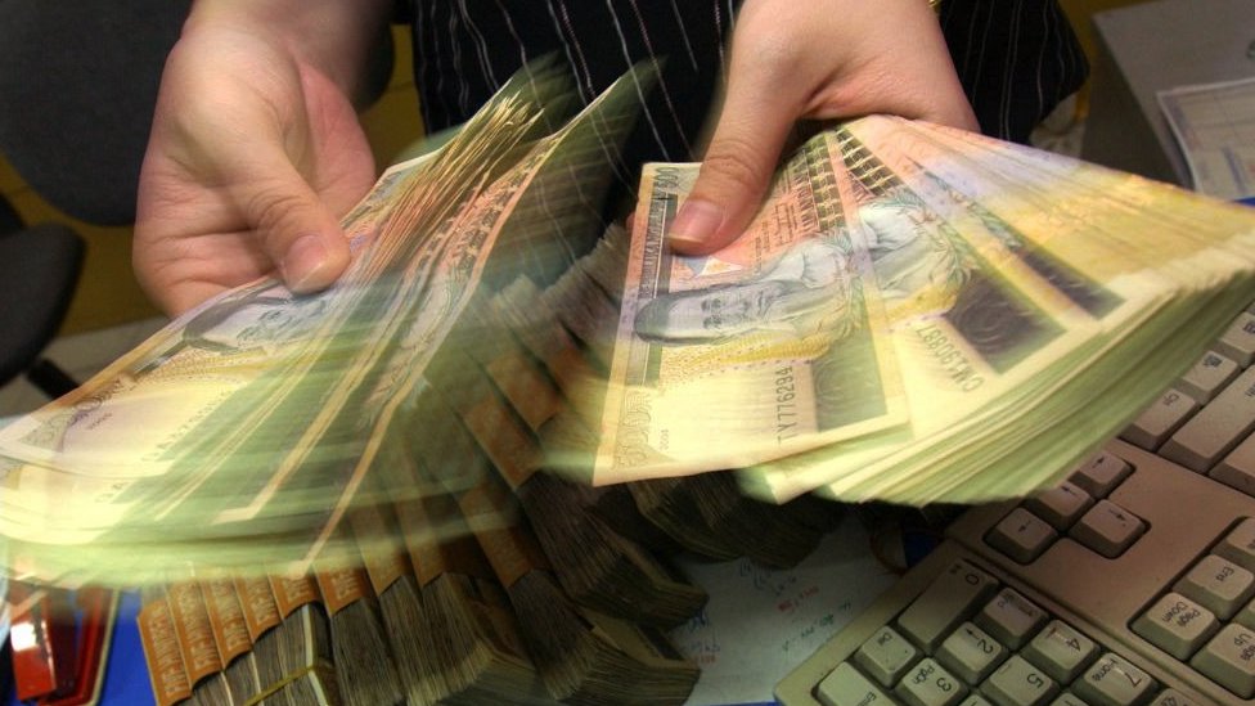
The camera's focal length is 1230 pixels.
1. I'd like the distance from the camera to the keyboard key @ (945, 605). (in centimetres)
Relative to the camera, the keyboard key @ (945, 605) sits at a depth of 42.2 centimetres.
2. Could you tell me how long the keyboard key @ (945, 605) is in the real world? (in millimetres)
The estimate for the length of the keyboard key @ (945, 605) is 34 millimetres.
